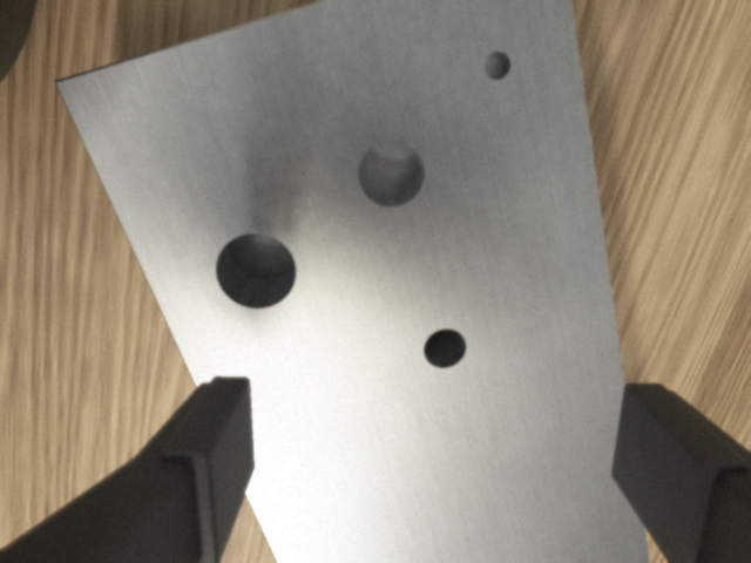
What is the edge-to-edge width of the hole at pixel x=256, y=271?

approx. 18 mm

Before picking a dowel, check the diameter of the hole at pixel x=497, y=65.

approx. 6 mm

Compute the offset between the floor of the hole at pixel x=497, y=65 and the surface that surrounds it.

approx. 5 mm

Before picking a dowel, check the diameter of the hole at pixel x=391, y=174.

approx. 14 mm

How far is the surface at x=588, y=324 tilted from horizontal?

approx. 0°

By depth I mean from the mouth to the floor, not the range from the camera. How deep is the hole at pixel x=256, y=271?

approx. 22 mm

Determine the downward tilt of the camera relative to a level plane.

approx. 70°

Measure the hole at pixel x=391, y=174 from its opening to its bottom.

approx. 8 mm

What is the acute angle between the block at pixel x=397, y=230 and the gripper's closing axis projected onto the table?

approx. 73°

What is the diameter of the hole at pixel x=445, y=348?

approx. 11 mm

